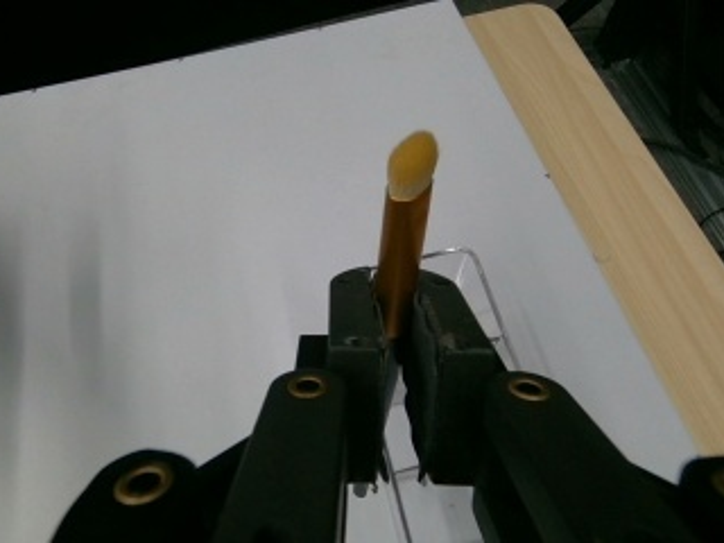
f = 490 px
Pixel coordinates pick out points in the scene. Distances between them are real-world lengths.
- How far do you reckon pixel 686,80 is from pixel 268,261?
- 55.7 inches
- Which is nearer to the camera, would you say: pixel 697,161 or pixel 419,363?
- Pixel 419,363.
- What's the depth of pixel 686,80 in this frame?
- The camera is 51.5 inches from pixel 686,80.
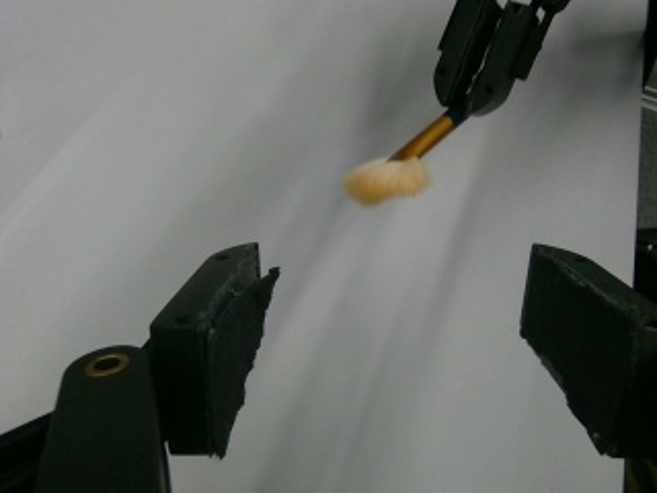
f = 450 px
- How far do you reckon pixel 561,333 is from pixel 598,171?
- 8.1 inches
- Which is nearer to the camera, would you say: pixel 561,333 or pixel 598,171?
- Pixel 561,333.
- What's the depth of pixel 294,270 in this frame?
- The camera is 8.3 inches from pixel 294,270.
